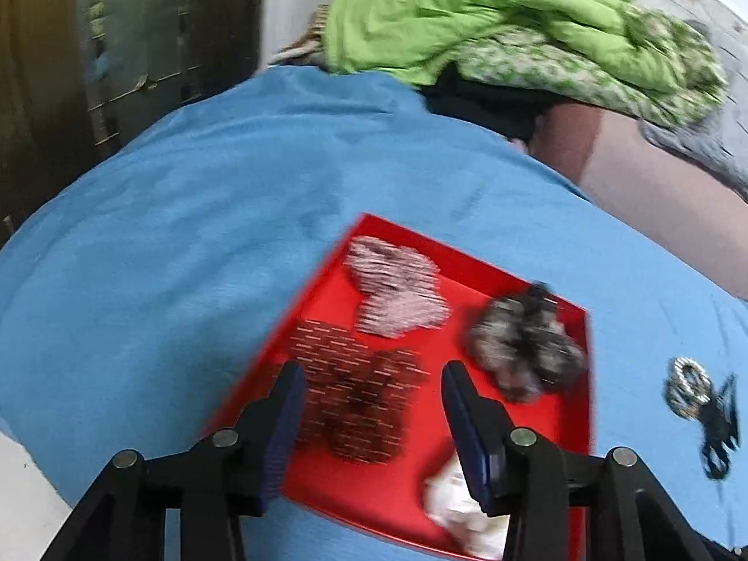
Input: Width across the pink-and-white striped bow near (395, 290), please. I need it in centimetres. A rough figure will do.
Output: My estimate is 7 cm.
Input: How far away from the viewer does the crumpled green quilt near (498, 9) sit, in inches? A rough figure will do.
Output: Approximately 19 in.
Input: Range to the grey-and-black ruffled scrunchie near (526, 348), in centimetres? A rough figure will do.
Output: The depth is 24 cm.
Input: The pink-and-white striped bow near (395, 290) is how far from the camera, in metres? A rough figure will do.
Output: It's roughly 0.26 m from the lens.
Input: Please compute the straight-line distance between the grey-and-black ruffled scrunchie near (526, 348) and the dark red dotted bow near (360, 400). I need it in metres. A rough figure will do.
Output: ~0.13 m
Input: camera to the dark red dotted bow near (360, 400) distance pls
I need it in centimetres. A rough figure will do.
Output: Somewhere near 19 cm.
